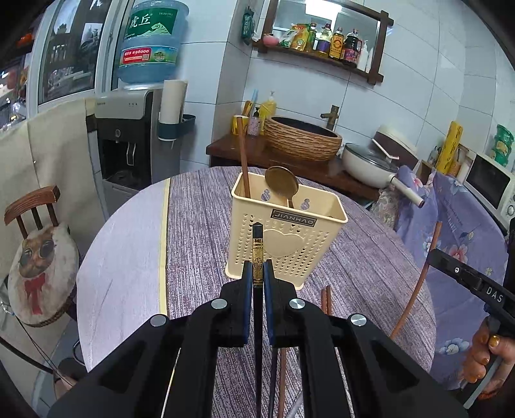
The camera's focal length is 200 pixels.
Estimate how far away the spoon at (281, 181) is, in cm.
27.0
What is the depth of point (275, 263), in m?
0.275
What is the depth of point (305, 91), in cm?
95.4
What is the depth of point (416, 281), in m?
0.357
